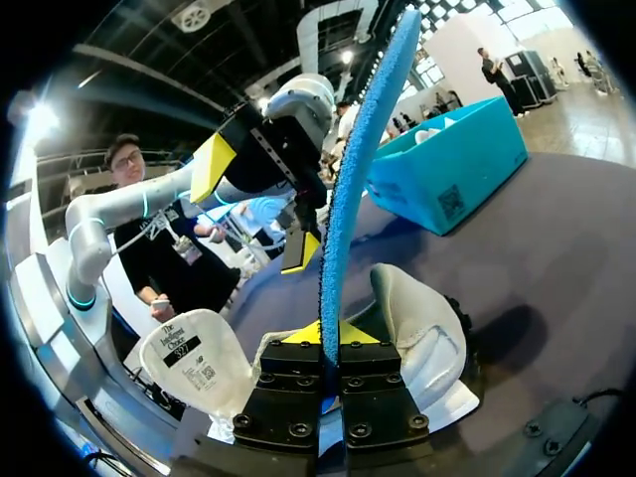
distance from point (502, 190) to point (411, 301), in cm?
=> 32.9 centimeters
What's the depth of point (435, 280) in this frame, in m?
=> 0.235 meters
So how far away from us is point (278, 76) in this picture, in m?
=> 4.645 meters
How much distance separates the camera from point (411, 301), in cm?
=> 9.5 centimeters
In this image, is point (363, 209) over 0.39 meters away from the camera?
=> yes
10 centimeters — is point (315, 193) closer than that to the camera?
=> no
